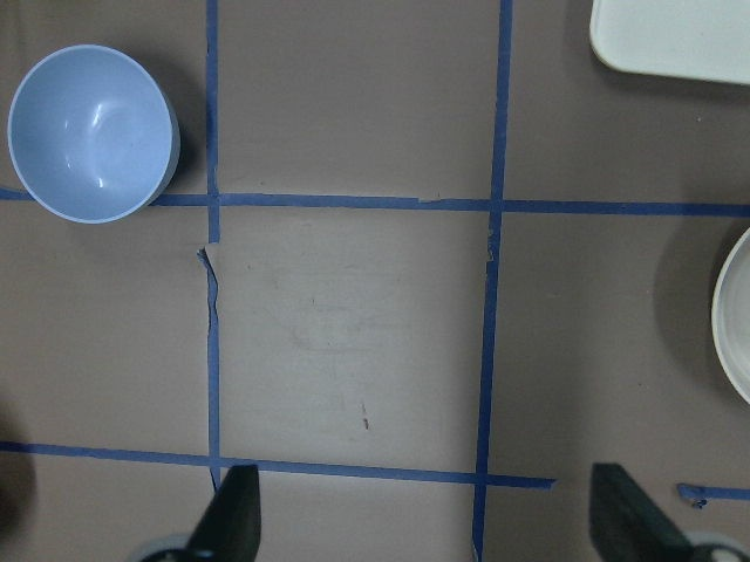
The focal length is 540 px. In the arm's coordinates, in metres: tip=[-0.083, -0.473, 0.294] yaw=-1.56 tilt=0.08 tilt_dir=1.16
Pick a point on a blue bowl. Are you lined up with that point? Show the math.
Blue bowl: at (91, 123)
Where the gripper would land: (423, 321)
Error right in the image: about -0.274 m
Error up in the image: about 0.174 m
Image right, in the arm's axes = (cos(yaw), sin(yaw)) = (cos(-1.56), sin(-1.56)) = (0.011, -1.000)
Image up, in the arm's axes = (-sin(yaw), cos(yaw)) = (1.000, 0.011)
Move = error right * image right + error up * image up = -0.274 * (0.011, -1.000) + 0.174 * (1.000, 0.011) = (0.171, 0.276) m
New position = tip + move = (-0.083, -0.473) + (0.171, 0.276) = (0.088, -0.197) m
Distance to move = sqrt(0.171^2 + 0.276^2) = 0.325 m
Lined up (within 0.02 m)? 0.325 >= 0.02, so no
